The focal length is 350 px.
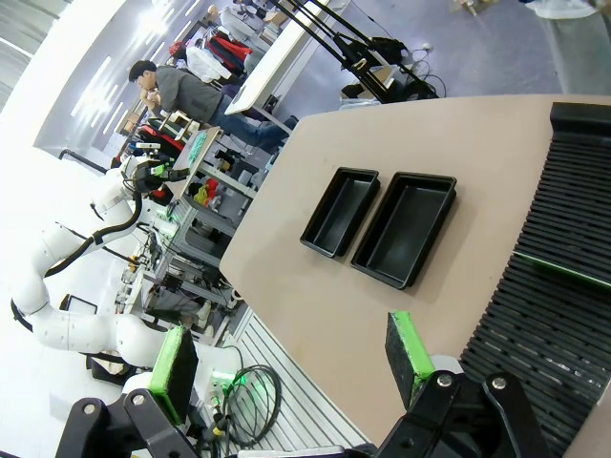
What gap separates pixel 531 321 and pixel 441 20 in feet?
9.59

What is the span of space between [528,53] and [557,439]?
2101mm

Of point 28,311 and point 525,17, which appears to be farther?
point 525,17

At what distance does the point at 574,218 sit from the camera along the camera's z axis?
1.059 feet

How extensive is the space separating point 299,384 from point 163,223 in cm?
202.1

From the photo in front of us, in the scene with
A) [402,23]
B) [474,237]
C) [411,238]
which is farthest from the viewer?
[402,23]

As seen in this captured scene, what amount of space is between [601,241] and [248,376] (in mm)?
933

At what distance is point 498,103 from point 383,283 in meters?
0.38

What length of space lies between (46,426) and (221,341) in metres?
1.76

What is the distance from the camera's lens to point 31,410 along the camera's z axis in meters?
1.87

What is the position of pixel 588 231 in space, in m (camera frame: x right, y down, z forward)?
(0.322, -0.006, 0.303)

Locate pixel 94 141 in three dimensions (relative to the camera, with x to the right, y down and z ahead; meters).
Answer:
(-4.311, -1.916, 5.874)

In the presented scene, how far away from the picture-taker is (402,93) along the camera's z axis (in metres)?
2.07

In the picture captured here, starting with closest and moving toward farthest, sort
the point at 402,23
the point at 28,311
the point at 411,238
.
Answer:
the point at 411,238 < the point at 28,311 < the point at 402,23

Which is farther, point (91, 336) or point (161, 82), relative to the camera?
point (161, 82)

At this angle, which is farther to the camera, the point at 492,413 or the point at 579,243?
the point at 579,243

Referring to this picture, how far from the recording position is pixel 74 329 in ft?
2.33

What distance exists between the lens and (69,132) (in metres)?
4.09

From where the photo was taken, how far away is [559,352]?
0.28 meters

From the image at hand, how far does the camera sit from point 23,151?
2871mm

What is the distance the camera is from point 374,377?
48.0cm

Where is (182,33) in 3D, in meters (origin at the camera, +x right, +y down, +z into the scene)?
(-2.324, -3.775, 5.376)

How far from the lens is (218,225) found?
264.7cm
